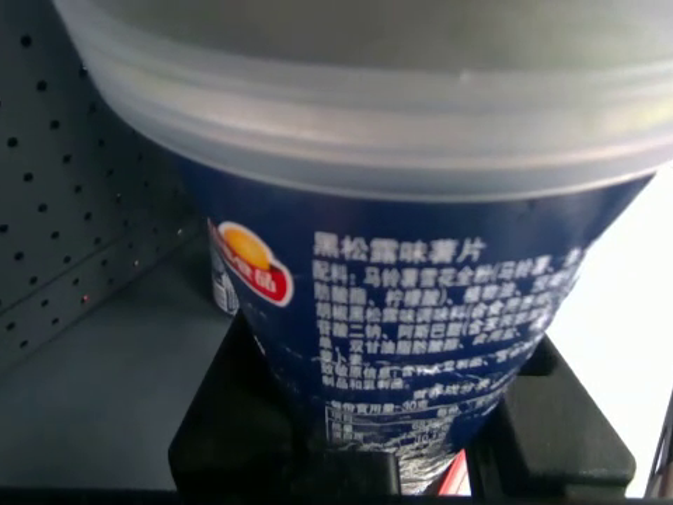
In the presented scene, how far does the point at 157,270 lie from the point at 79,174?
0.13 metres

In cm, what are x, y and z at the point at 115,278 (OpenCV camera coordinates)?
(-17.6, 2.1, 36.6)

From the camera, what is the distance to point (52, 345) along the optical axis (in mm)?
338

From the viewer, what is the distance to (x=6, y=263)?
0.907 feet

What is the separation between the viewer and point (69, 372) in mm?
329

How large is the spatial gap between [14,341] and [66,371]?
4.0 cm

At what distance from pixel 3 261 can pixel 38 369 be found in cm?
9.4

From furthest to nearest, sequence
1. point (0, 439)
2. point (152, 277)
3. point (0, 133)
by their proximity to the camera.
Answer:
point (152, 277)
point (0, 439)
point (0, 133)

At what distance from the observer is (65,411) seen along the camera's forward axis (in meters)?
0.31

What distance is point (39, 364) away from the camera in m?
0.33

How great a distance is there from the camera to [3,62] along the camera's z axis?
0.717 feet

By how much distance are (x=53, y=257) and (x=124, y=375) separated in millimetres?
98

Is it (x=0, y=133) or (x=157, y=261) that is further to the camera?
(x=157, y=261)

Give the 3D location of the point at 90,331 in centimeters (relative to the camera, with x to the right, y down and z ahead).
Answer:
(-18.9, 6.1, 35.1)

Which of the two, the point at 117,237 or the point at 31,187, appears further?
the point at 117,237

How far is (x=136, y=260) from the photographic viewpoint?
37.6 cm

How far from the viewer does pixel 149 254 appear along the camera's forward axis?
386 millimetres

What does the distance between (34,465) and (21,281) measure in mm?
117

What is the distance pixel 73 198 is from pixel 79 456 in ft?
0.55

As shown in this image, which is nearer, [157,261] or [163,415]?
[163,415]

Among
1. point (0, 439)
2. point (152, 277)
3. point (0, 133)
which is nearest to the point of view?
point (0, 133)

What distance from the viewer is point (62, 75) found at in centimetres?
24.6

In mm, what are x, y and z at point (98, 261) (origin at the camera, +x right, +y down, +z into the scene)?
(-177, 7, 341)
